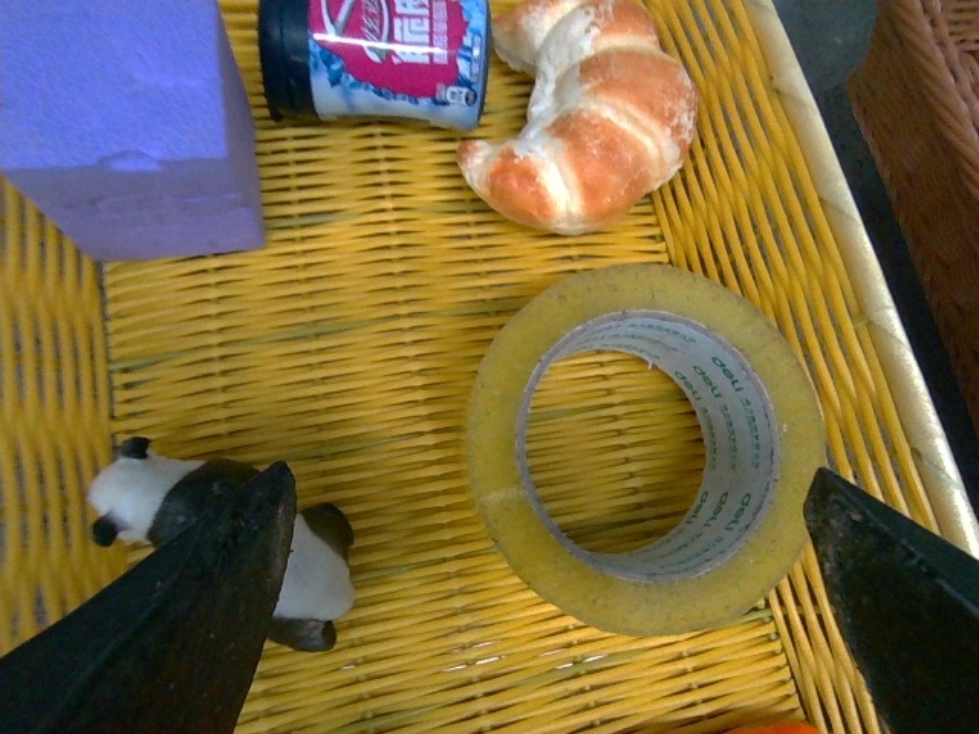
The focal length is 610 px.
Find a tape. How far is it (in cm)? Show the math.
Position in the image: (698, 577)
Edge pixels: (645, 265), (645, 633)
Apparent size = 633 - 265 = 368 px
Real size ≈ 10.8 cm
Distance from the camera = focal length × real size / apparent size = 610 × 10.8 / 368 = 17.9 cm
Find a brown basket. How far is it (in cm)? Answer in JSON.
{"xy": [915, 83], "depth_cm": 23.5}
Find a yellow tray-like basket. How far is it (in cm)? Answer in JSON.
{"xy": [325, 350], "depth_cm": 22.5}
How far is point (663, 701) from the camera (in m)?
0.210
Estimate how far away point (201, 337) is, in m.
0.216
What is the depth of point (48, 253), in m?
0.196
